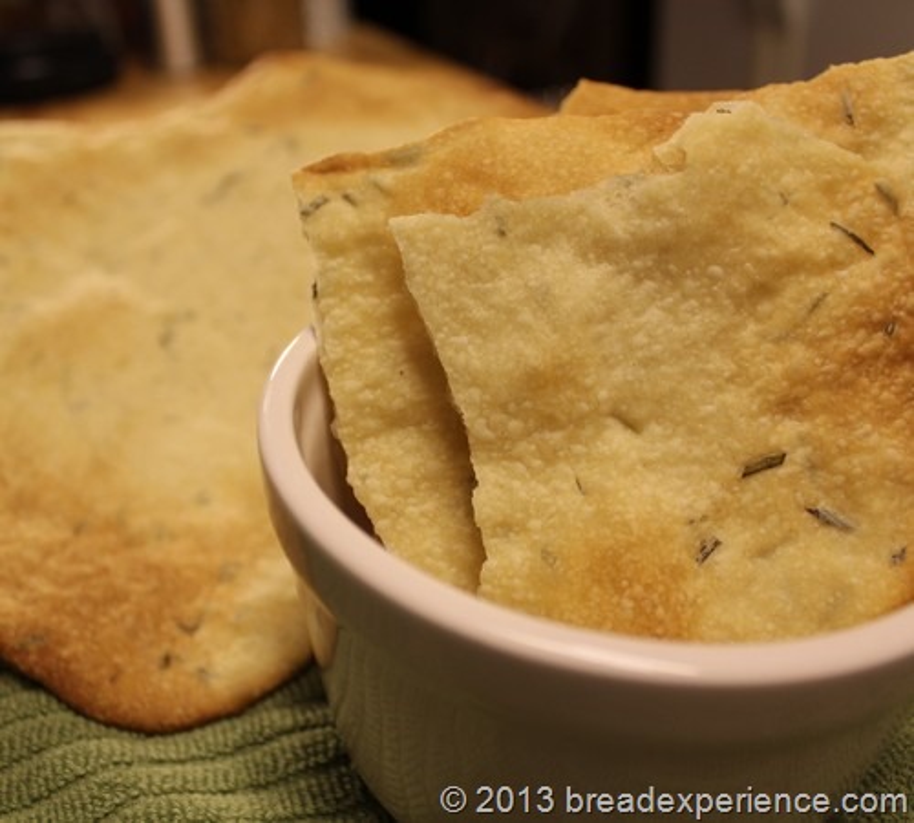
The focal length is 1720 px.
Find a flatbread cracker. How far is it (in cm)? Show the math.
Pixel: (390, 322)
Endpoints: (382, 542), (481, 121)
Size in pixels = √((481 - 382)² + (542 - 121)²) = 432 px
Real size ≈ 6.0 cm
Distance from the camera = focal length · real size / size in pixels = 1720 · 6.0 / 432 = 23.9 cm
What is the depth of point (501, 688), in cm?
20.7
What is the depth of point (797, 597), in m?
0.219
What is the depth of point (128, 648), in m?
0.273
